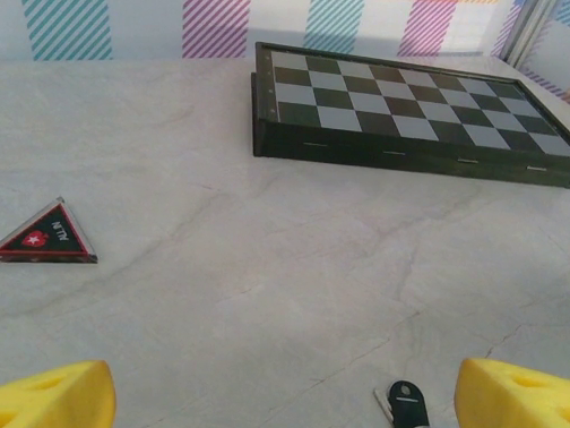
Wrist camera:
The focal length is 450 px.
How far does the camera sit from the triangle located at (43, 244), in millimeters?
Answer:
303 mm.
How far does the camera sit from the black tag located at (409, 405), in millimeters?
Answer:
264 mm.
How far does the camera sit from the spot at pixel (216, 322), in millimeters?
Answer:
290 mm.
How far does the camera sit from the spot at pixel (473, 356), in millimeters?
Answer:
305 mm.
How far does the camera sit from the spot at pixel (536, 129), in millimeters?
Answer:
493 mm.
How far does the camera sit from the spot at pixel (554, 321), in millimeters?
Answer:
342 mm.
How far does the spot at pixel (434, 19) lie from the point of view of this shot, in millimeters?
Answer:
709 mm.
